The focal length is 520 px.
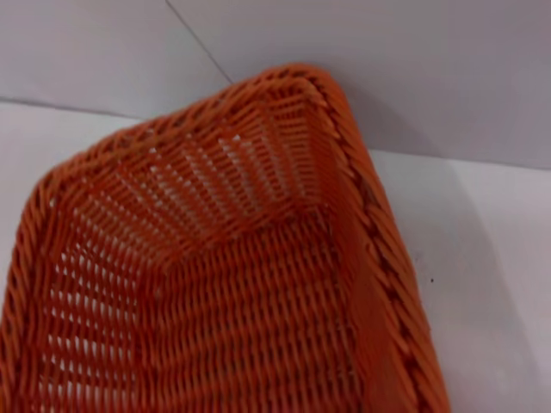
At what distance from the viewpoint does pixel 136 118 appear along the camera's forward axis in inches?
19.18
